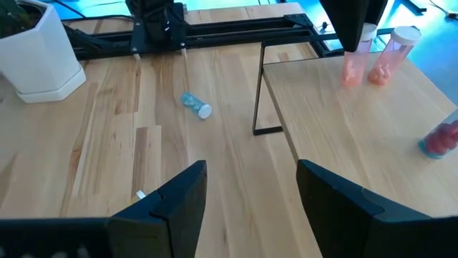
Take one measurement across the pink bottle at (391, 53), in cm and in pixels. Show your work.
True span ≈ 2.3 cm
Edge pixels: (385, 48), (402, 61)
Span in pixels = √((402 − 385)² + (61 − 48)²) = 21 px
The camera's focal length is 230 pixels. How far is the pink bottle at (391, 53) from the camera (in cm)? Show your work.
Depth = focal length × true span / span in pixels = 230 × 2.3 / 21 = 25.2 cm
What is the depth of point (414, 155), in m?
0.220
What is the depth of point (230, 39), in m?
0.556
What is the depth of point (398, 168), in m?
0.212
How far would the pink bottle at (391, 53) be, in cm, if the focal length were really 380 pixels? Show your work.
Depth = focal length × true span / span in pixels = 380 × 2.3 / 21 = 41.6 cm
